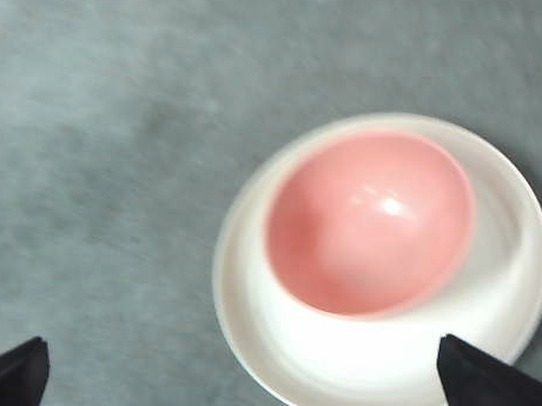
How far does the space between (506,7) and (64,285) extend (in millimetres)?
412

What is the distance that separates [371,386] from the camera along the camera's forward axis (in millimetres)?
313

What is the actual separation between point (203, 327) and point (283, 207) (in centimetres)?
11.1

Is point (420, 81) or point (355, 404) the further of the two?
point (420, 81)

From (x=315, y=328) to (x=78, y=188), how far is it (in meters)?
0.277

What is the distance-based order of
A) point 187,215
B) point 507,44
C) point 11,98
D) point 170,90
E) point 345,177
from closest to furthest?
point 345,177
point 507,44
point 187,215
point 170,90
point 11,98

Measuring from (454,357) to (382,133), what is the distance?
0.230 meters

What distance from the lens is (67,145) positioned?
53.0 cm

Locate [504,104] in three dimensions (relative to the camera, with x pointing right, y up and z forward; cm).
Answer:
(15.5, 6.6, 36.8)

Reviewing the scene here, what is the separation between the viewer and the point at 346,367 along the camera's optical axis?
1.068 ft

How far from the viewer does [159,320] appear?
399 millimetres

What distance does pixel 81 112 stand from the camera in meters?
0.543

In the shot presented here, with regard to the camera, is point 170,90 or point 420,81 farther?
point 170,90

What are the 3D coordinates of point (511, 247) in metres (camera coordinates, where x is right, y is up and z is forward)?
(0.139, -0.026, 0.315)

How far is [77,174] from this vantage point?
1.658ft

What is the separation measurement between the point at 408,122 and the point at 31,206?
363mm

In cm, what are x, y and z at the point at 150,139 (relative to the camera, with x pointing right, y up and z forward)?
(-11.1, 5.9, 48.7)

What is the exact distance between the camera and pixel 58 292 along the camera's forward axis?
45.1 cm

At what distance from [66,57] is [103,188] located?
204 mm

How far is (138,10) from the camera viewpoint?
1.903 feet

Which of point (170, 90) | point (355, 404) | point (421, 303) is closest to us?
point (355, 404)

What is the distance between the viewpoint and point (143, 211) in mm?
453

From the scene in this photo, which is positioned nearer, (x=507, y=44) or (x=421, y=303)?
(x=421, y=303)
